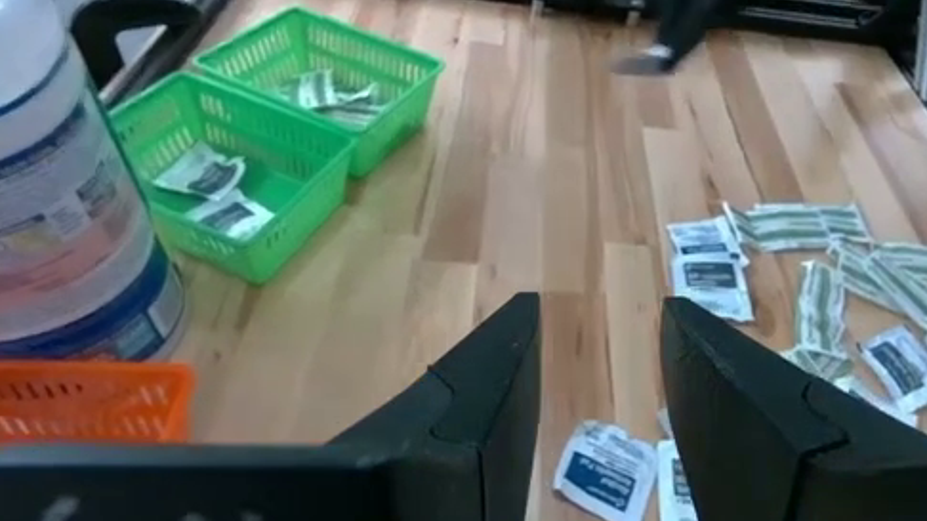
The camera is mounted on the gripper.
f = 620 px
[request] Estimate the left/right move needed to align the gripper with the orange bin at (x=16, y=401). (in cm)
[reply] 27.1 cm to the left
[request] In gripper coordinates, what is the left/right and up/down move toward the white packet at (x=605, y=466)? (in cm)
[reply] 1.6 cm to the right / 18.8 cm down
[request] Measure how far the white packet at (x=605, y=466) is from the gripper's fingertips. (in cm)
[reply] 26.0 cm
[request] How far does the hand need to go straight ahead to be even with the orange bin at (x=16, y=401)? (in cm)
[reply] 15.0 cm
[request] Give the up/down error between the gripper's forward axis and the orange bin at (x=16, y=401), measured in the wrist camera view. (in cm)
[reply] 12.5 cm down
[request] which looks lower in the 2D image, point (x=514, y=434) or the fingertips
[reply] point (x=514, y=434)
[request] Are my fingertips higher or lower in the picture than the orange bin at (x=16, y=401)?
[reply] higher
